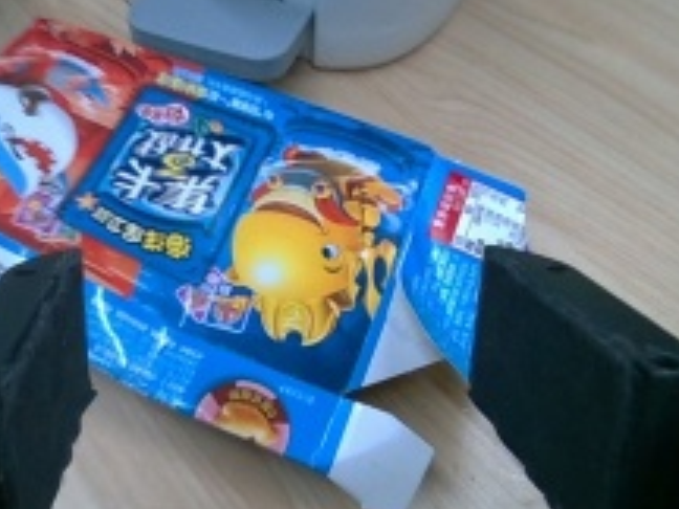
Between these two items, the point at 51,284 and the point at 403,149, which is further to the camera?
the point at 403,149

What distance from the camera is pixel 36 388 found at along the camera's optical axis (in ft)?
0.240

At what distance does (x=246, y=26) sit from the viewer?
256 millimetres

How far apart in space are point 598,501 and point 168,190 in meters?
0.162

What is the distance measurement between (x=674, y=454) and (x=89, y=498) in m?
0.161

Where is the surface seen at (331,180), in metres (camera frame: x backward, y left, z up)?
(-0.223, 0.003, 0.024)

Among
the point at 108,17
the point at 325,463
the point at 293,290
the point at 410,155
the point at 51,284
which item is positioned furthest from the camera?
the point at 108,17

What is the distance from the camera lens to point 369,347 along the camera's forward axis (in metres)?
0.200

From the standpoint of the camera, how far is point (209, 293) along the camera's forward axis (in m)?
0.202

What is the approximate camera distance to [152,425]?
20.2 cm

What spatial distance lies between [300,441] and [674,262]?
0.151m

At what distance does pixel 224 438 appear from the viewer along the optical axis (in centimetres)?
20.3

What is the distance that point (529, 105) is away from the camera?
291mm

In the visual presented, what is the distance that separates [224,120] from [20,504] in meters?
0.177

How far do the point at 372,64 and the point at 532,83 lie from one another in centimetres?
6.6

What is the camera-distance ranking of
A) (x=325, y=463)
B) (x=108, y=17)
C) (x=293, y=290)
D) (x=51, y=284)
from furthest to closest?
(x=108, y=17) → (x=293, y=290) → (x=325, y=463) → (x=51, y=284)

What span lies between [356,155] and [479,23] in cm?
12.4

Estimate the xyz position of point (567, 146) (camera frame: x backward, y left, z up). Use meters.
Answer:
(-0.281, -0.086, 0.042)

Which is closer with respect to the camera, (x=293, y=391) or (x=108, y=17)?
(x=293, y=391)

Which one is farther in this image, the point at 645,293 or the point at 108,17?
the point at 108,17

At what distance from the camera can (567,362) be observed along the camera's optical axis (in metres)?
0.086

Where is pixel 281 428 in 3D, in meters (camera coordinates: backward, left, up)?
(-0.186, 0.016, -0.047)

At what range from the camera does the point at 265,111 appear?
9.13 inches
